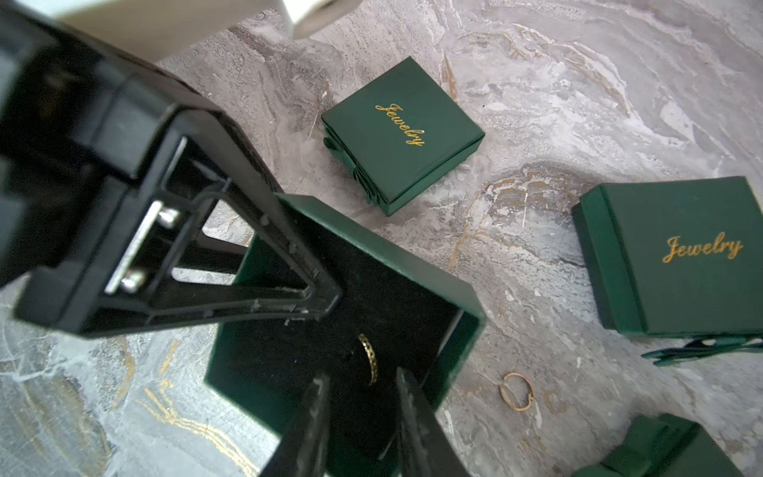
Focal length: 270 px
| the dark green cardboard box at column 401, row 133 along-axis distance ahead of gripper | 14 cm |
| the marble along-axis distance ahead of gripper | 20 cm |
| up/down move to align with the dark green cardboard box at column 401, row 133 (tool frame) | Up 6 cm |
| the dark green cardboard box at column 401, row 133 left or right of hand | Right |
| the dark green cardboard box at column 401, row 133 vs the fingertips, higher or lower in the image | Higher |
